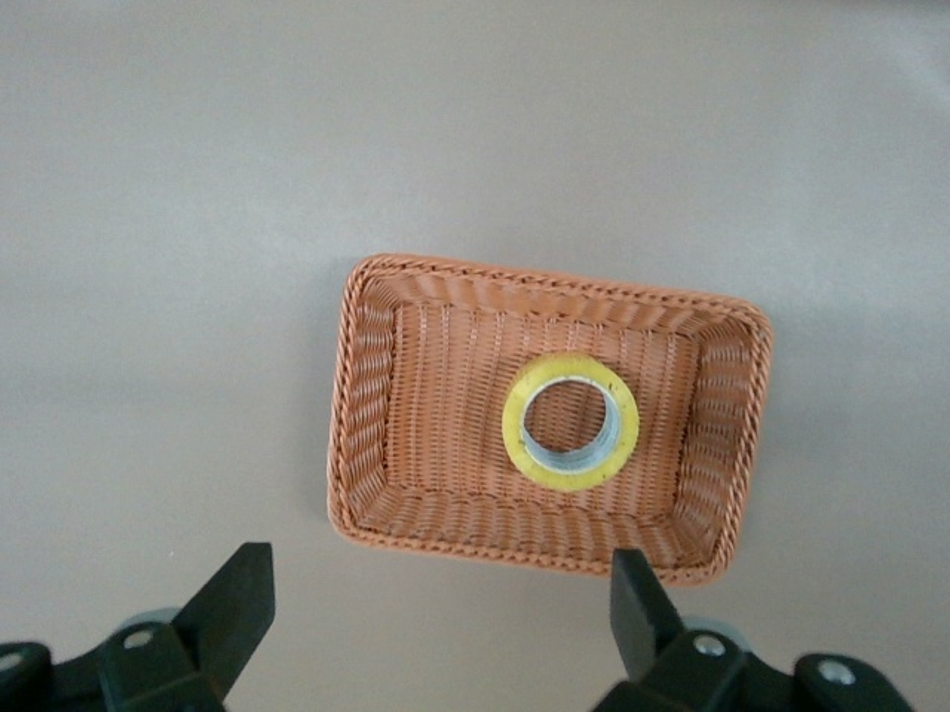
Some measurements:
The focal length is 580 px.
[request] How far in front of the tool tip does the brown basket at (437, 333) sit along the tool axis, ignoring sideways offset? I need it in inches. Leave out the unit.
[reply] 14.3
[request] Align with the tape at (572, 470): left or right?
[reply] right
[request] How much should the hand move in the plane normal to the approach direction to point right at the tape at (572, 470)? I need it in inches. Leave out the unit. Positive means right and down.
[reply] 3.5, 2.3
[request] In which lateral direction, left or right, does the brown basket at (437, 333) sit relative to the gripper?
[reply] left
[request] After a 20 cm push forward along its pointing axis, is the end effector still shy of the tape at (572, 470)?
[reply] Yes.
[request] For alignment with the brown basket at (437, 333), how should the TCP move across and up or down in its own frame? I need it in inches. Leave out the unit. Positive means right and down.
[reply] -1.1, -2.3
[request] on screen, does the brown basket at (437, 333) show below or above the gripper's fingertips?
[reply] Above.
